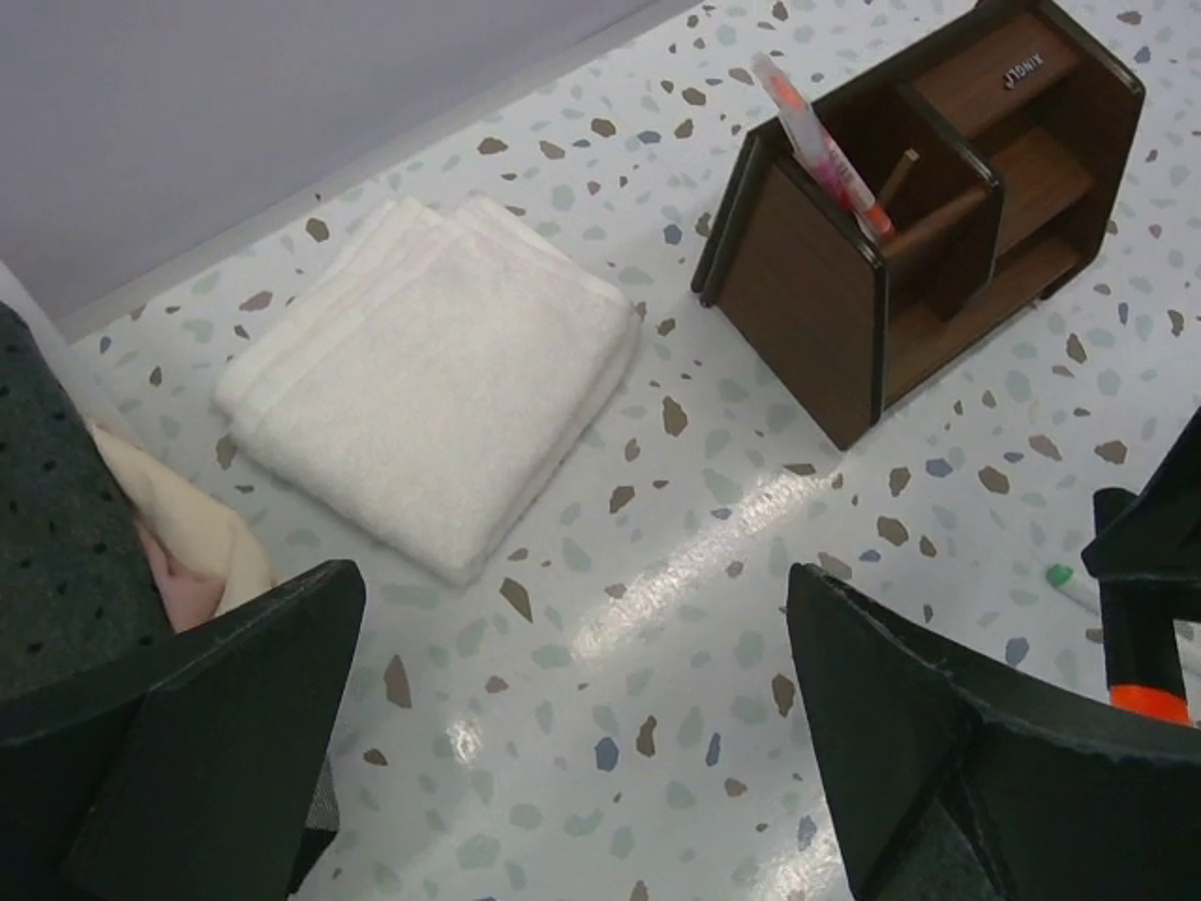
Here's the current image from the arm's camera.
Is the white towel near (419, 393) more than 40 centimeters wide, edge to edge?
no

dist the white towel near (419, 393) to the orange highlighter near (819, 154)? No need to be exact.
23 centimeters

